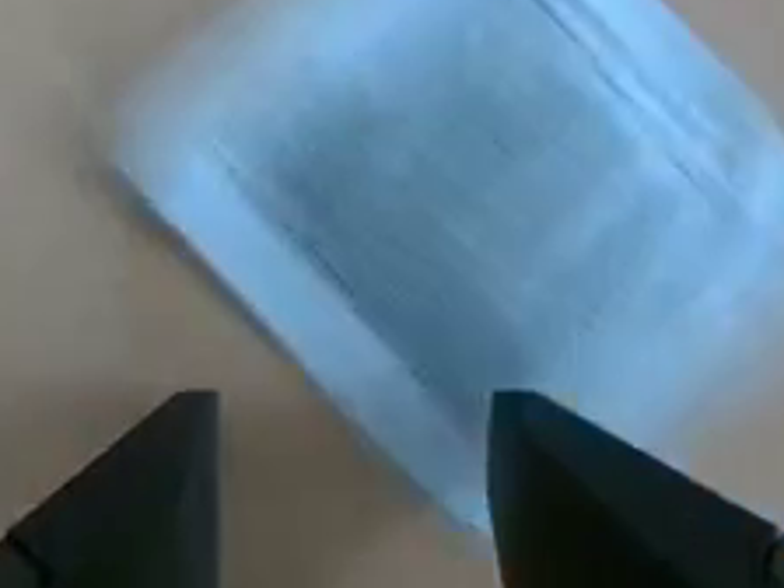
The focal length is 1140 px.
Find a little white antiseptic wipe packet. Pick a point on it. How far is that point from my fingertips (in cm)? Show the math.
Where the fingertips would meet: at (370, 434), depth ≈ 10.9 cm
Little white antiseptic wipe packet: at (446, 148), depth ≈ 11.2 cm
Forward = object depth - fingertip depth = 11.2 - 10.9 = 0.3 cm
Right of the fingertips ≈ 0.8 cm
Down from the fingertips ≈ -2.8 cm
Straight-line distance = sqrt(forward^2 + right^2 + down^2) = sqrt(0.3^2 + 0.8^2 + (-2.8)^2) = 2.9 cm
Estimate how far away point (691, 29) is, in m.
0.11
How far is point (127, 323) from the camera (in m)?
0.11
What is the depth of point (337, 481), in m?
0.11
